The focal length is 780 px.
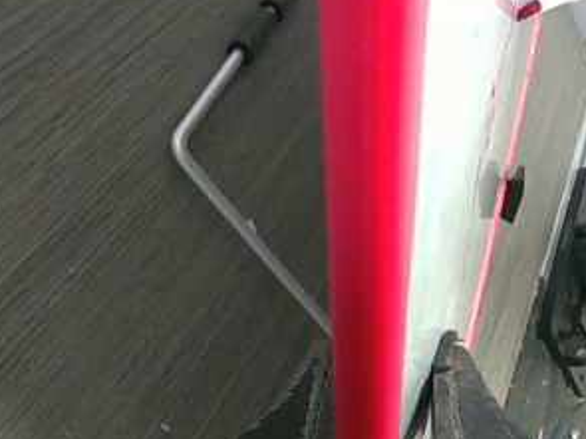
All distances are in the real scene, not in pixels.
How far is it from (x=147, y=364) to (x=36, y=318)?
0.037 metres

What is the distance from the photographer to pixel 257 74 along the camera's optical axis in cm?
29.7

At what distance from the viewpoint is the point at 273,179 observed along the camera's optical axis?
0.292 metres

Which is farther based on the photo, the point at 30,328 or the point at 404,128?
the point at 30,328

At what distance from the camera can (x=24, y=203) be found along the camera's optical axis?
0.690 feet

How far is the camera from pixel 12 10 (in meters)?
0.221

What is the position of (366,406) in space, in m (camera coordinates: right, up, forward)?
(0.007, -0.019, 0.076)

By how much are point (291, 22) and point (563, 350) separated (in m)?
0.280

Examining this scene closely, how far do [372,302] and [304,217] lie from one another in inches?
9.22

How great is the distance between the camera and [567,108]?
1.984ft

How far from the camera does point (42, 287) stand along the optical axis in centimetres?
20.9

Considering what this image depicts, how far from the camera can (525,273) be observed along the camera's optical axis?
0.467m

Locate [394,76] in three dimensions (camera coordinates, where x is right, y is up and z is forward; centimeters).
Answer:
(0.7, 1.0, 5.5)

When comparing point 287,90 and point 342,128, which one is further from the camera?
point 287,90

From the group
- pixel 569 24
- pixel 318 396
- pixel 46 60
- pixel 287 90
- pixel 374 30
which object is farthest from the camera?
pixel 569 24

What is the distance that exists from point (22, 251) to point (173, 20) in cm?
10.0

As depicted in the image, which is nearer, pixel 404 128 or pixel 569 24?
pixel 404 128

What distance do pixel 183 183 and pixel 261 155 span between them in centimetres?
4.3

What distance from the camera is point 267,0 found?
1.004ft

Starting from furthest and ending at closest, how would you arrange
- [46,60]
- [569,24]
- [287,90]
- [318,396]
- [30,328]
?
[569,24] > [287,90] > [46,60] > [30,328] > [318,396]

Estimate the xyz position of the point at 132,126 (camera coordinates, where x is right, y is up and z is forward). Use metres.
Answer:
(-0.047, 0.028, 0.244)

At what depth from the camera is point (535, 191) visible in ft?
1.673

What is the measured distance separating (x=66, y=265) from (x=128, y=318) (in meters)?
0.024
